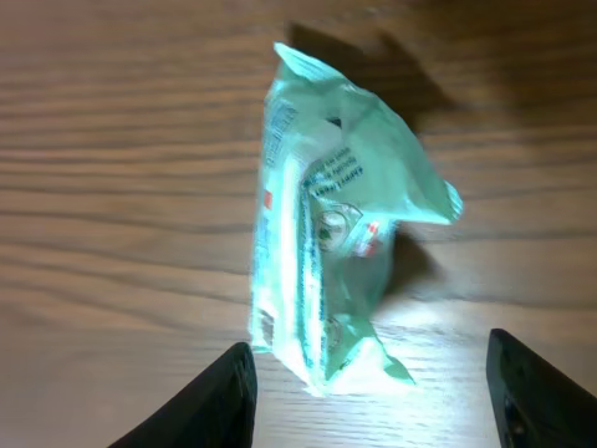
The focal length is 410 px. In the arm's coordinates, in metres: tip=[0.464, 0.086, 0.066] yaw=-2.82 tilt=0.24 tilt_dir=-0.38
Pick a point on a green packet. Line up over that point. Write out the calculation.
Green packet: pixel (351, 181)
Going straight down, the gripper lands at: (390, 267)
Offset right in the picture ≈ -0.008 m
Offset up in the picture ≈ 0.040 m
Picture right, in the arm's axes = (cos(yaw), sin(yaw)) = (cos(-2.82), sin(-2.82)) = (-0.949, -0.316)
Picture up, in the arm's axes = (-sin(yaw), cos(yaw)) = (0.316, -0.949)
Move = offset right · picture right + offset up · picture up = -0.008 · (-0.949, -0.316) + 0.040 · (0.316, -0.949) = (0.020, -0.035) m
Target = tip + move = (0.464, 0.086) + (0.020, -0.035) = (0.484, 0.051) m
Length of the move = √(0.020² + (-0.035)²) = 0.040 m
Lined up to begin with (within 0.02 m)? 0.040 ≥ 0.02, so no
